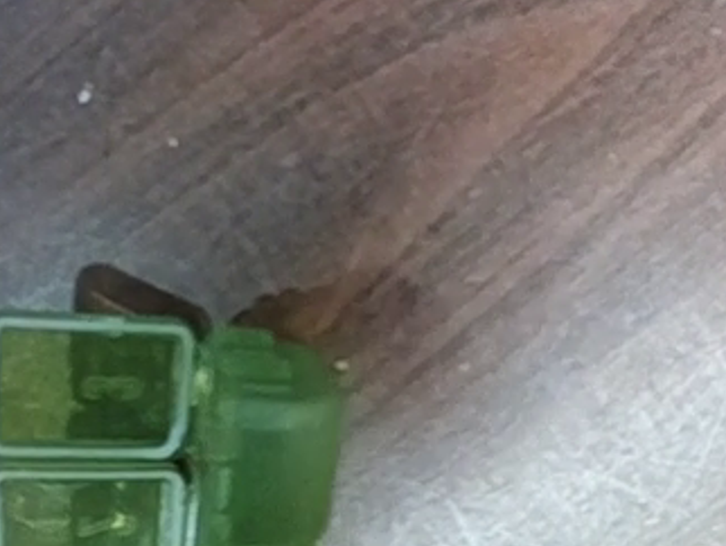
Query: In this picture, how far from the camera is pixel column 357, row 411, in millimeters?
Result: 141 mm
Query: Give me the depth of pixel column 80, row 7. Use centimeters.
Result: 13.3 cm
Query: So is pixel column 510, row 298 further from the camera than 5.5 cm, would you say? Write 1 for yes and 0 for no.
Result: 1
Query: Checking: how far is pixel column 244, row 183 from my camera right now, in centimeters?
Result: 13.7 cm
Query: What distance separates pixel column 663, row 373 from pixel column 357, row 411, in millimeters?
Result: 59 mm
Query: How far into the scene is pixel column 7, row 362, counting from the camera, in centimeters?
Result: 12.4 cm
